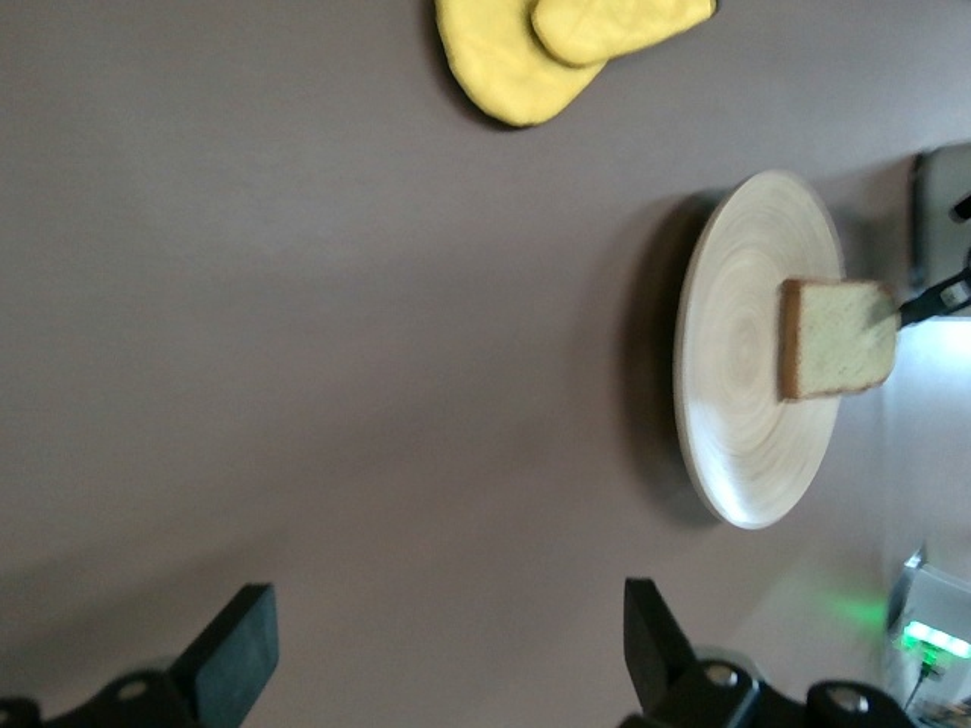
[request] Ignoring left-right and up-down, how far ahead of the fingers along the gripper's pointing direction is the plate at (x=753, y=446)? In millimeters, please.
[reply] 359 millimeters
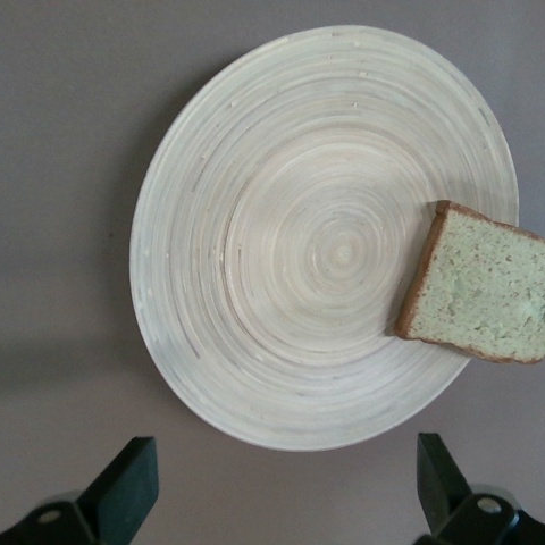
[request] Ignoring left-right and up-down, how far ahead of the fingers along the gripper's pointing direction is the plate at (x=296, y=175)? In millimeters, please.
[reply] 156 millimeters
